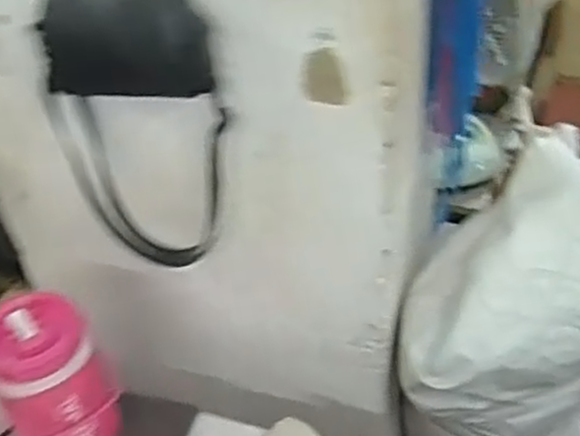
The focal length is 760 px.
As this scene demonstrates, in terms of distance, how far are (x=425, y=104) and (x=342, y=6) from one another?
36.3cm

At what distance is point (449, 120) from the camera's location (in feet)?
3.84

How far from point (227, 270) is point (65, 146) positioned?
0.977 feet

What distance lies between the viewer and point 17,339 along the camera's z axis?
101.8cm

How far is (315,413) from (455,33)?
2.189 feet

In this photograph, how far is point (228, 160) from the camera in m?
1.03

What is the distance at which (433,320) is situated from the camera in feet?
3.80

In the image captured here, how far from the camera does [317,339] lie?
1187 millimetres

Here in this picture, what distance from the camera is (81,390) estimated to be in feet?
3.48

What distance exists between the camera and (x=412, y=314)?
47.29 inches

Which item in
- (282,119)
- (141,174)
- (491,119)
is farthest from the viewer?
(491,119)

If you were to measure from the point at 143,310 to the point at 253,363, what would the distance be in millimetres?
202

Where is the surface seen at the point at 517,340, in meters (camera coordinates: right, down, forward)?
(0.320, 0.171, 1.042)

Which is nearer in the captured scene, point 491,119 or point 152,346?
point 152,346

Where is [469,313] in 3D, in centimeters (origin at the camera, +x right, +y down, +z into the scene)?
(25.5, 13.6, 106.1)

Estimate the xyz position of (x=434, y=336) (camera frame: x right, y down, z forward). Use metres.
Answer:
(0.219, 0.180, 1.140)

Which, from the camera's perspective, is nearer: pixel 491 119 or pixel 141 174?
pixel 141 174

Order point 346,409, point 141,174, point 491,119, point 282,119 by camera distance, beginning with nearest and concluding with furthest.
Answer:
point 282,119 < point 141,174 < point 346,409 < point 491,119

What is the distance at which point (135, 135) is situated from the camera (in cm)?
107.5

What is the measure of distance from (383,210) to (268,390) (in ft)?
1.45

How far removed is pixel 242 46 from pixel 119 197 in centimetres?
31.8

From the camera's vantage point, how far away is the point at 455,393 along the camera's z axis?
3.630 feet

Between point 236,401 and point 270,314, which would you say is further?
point 236,401
